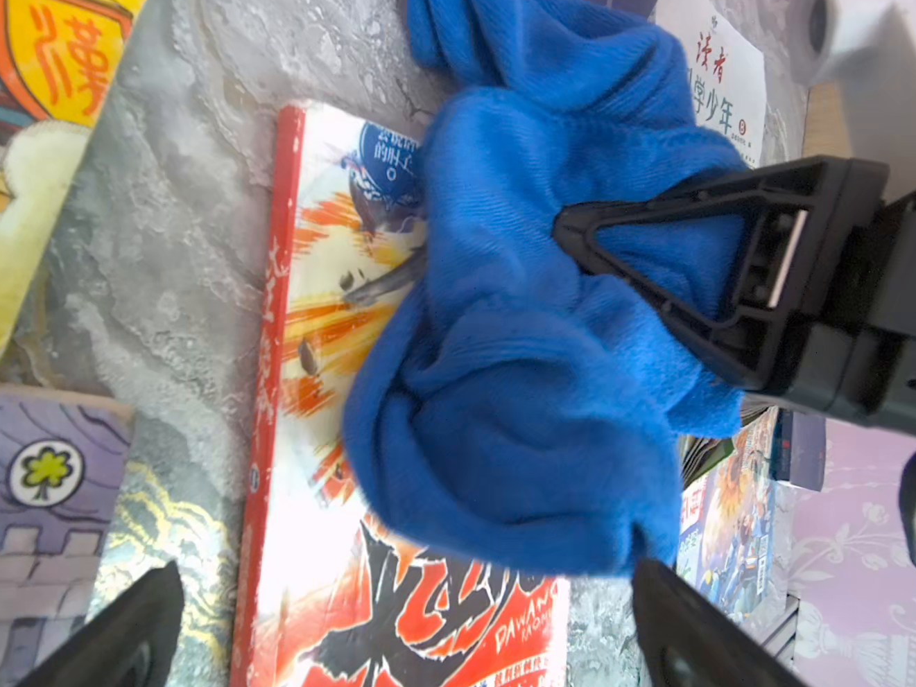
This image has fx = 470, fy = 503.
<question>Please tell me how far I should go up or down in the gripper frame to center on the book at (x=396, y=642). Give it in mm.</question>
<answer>It's 77 mm down.</answer>
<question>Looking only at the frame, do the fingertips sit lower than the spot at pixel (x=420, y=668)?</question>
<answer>No.</answer>
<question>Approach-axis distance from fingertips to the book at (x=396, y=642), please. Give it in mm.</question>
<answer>35 mm or so.</answer>
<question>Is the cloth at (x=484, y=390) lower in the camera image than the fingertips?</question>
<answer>No.</answer>
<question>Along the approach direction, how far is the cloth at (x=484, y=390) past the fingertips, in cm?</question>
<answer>About 4.5 cm, forward only.</answer>
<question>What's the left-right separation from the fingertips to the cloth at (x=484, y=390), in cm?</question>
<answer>From here, 2.1 cm right.</answer>
